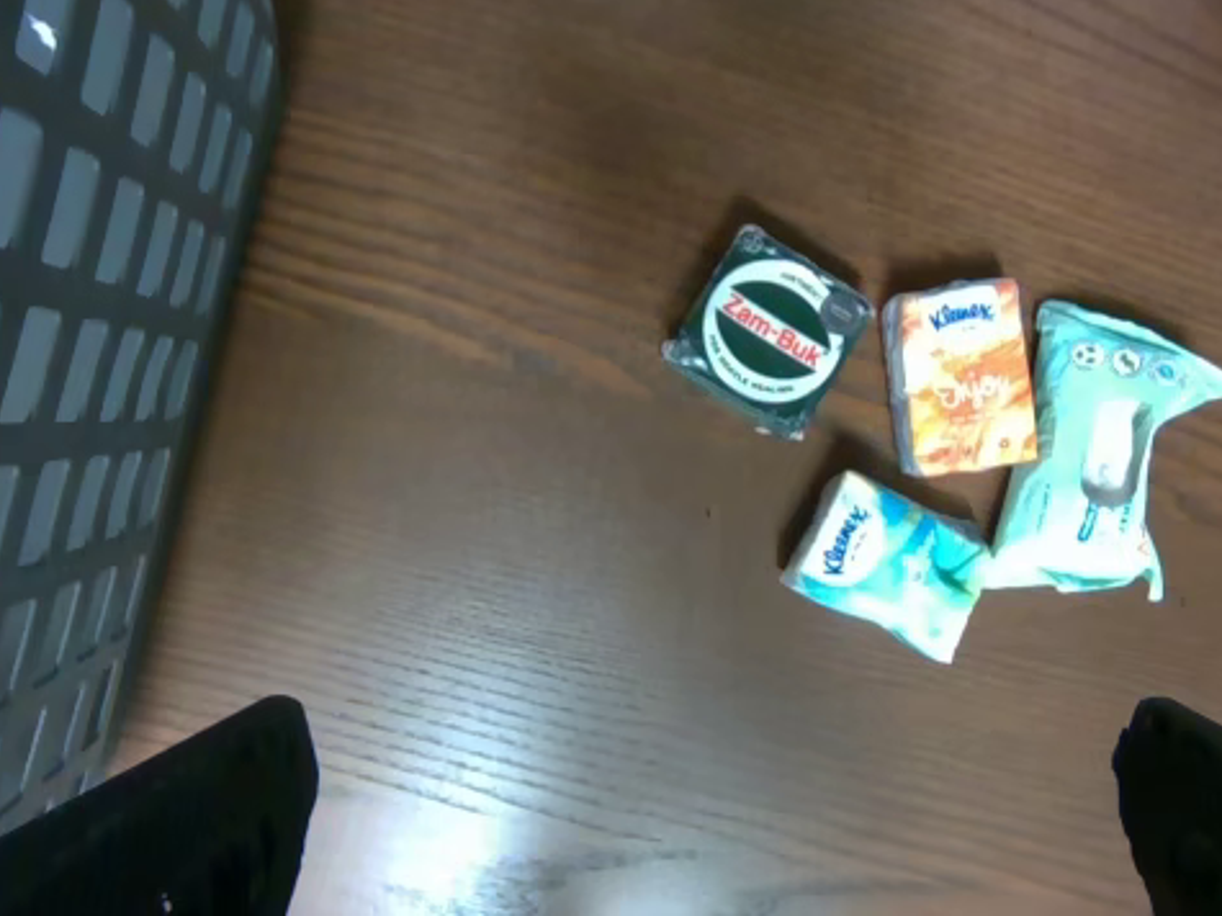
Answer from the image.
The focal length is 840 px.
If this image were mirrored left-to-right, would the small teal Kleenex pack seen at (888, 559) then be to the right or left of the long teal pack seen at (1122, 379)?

Right.

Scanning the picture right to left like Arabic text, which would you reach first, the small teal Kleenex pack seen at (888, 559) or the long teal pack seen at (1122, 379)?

The long teal pack.

